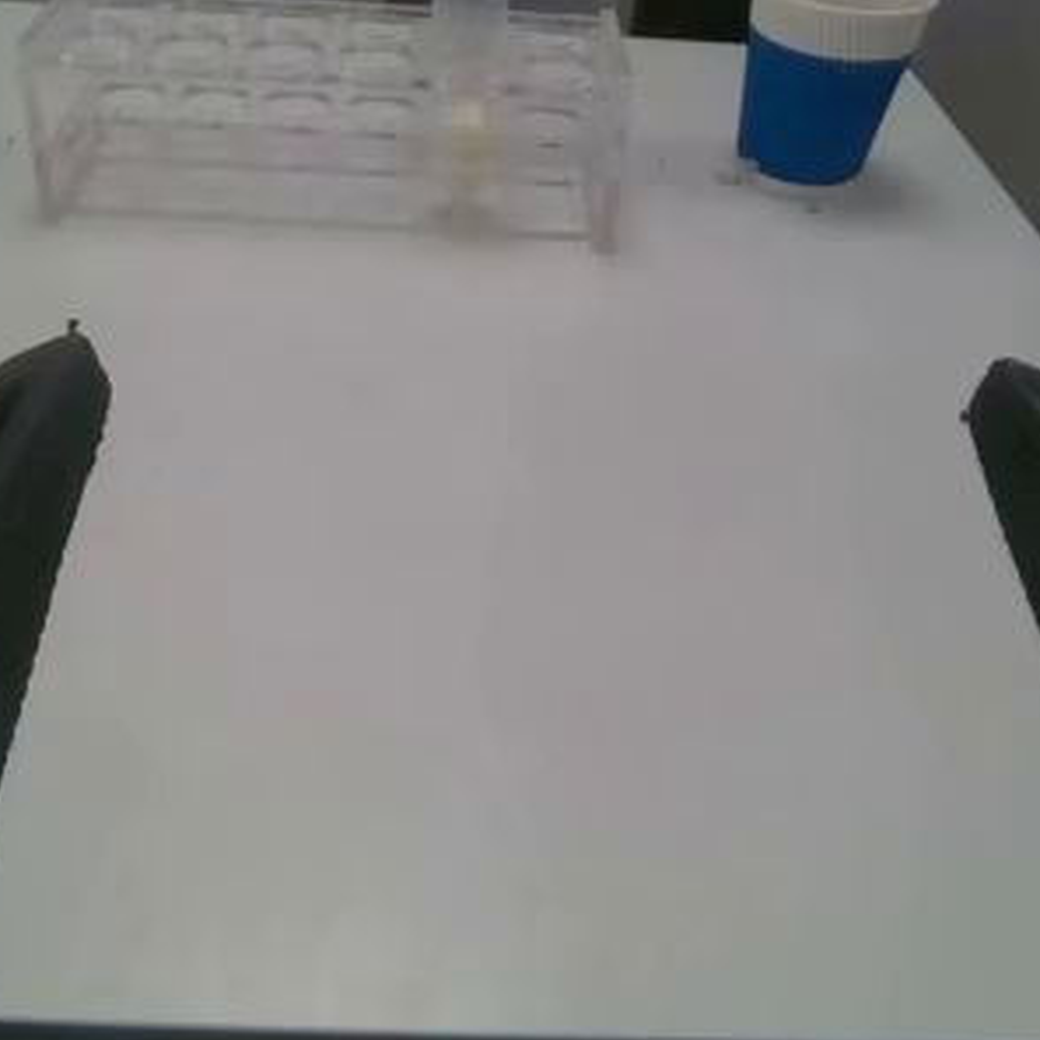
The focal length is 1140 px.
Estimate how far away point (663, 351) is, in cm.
42.2
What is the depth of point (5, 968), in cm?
24.4
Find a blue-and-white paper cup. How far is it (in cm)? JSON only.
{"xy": [838, 15], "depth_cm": 45.9}
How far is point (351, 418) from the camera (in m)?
0.385
